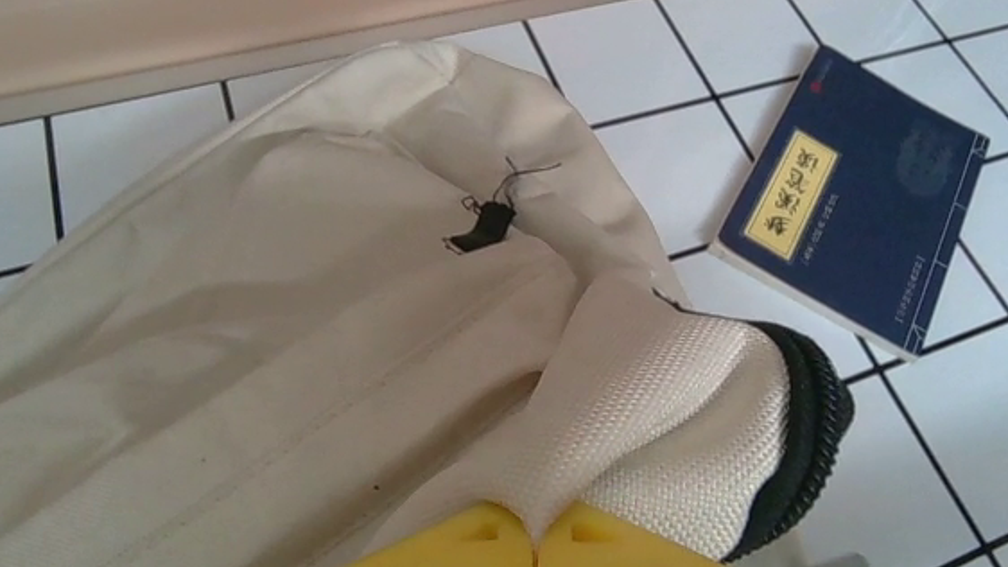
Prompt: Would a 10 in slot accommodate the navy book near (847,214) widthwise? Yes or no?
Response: Yes

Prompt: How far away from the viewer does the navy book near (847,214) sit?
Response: 42.7 cm

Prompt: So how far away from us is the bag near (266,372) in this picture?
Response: 30.1 cm

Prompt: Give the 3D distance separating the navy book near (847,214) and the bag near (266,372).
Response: 33.9 cm

